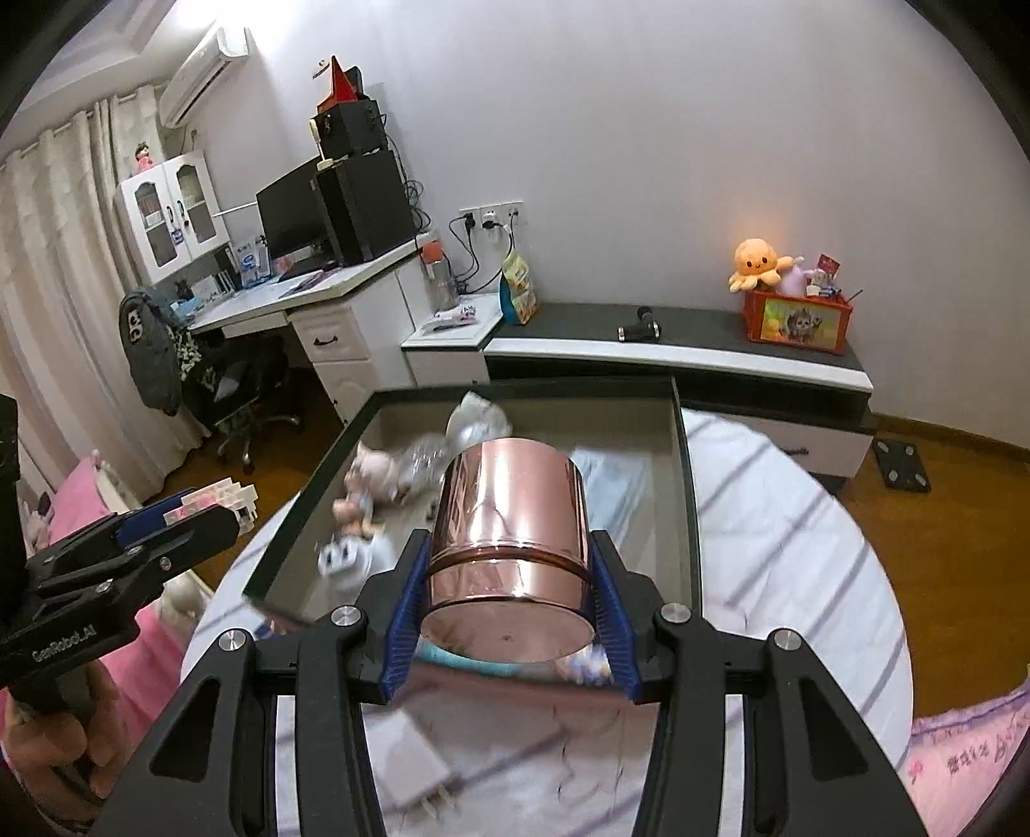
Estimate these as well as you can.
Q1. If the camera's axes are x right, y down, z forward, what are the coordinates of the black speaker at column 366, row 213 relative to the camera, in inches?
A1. -18.1, -29.4, 42.8

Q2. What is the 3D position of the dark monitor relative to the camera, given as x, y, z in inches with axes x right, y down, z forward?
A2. -36.5, -39.3, 49.9

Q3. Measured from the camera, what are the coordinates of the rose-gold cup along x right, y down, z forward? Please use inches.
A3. 0.0, 1.1, 3.2

